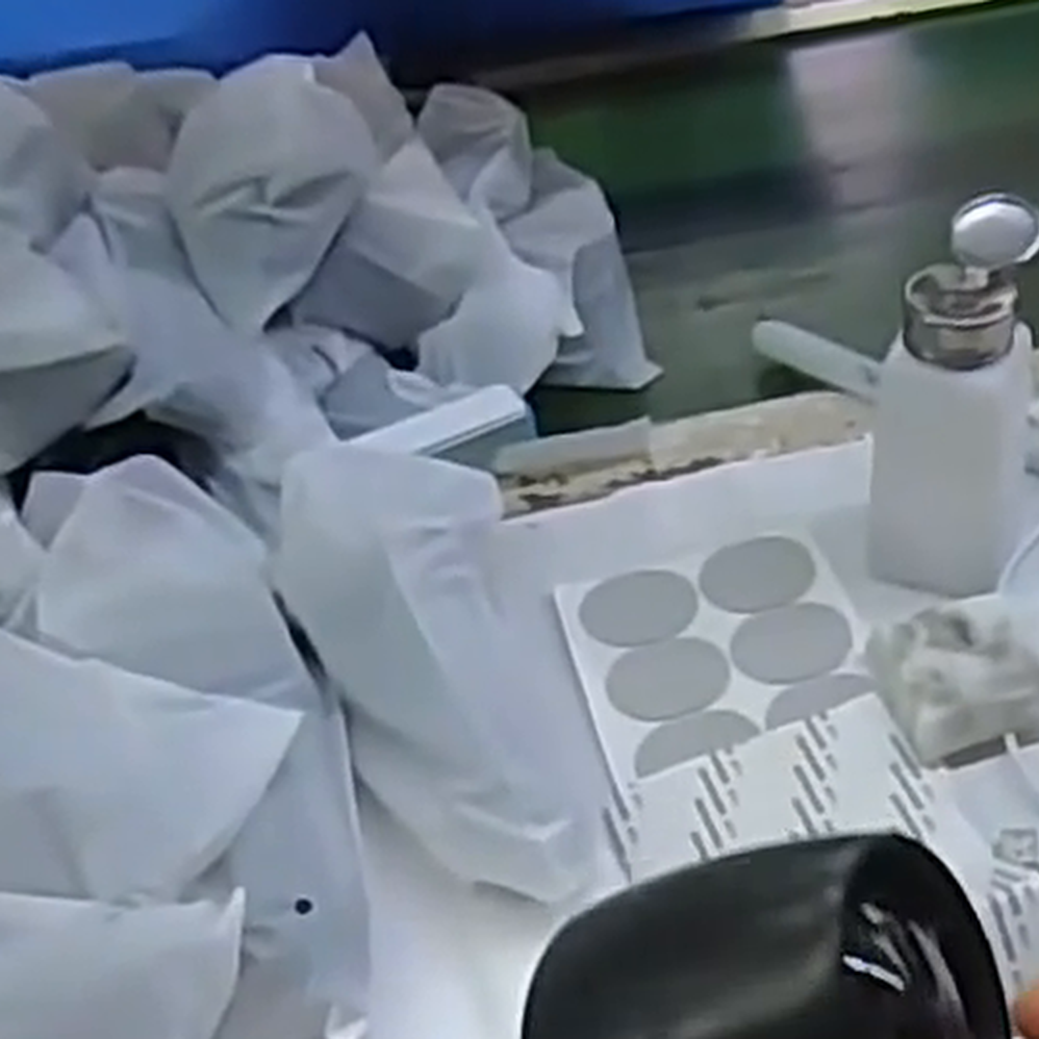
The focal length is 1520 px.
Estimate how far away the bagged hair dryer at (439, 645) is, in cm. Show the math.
Edge pixels: (356, 446), (510, 890)
Physical size ~ 16.0 cm
Size in the image = sqrt((510 - 356)**2 + (890 - 446)**2) = 470 px
Depth = focal length * physical size / size in the image = 1520 * 16.0 / 470 = 51.7 cm
